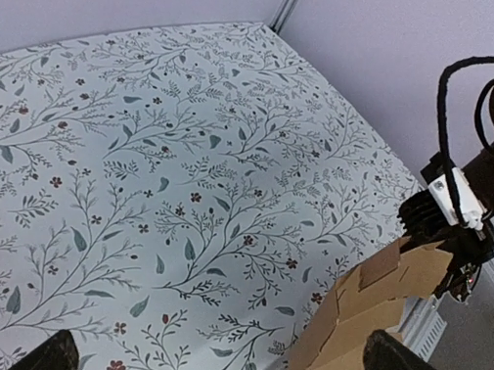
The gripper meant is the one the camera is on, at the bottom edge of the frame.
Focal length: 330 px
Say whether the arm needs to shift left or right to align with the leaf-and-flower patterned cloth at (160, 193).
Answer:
Left.
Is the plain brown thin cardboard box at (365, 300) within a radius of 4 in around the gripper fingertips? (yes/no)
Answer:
No
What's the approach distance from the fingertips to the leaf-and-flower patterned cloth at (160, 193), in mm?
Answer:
Estimated 350 mm.
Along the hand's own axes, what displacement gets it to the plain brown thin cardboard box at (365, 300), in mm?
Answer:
Shift 121 mm right, 108 mm down and 124 mm forward.
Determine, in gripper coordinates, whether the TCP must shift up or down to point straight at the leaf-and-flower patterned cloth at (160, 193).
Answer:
You'd move down.
